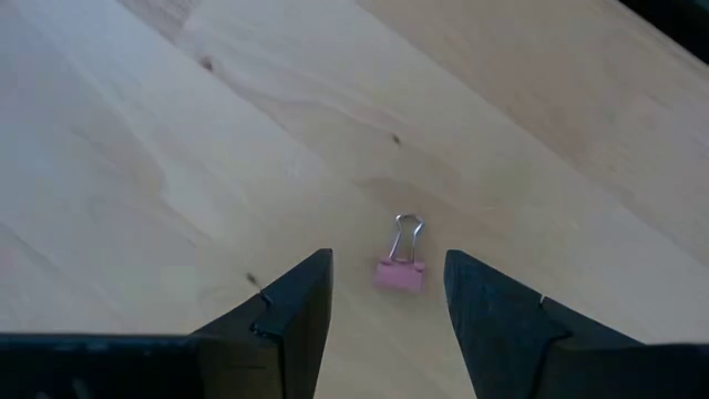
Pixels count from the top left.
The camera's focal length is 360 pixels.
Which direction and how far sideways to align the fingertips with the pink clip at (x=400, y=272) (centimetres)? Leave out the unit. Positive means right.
0.4
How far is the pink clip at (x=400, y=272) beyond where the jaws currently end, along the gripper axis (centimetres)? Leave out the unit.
1.0
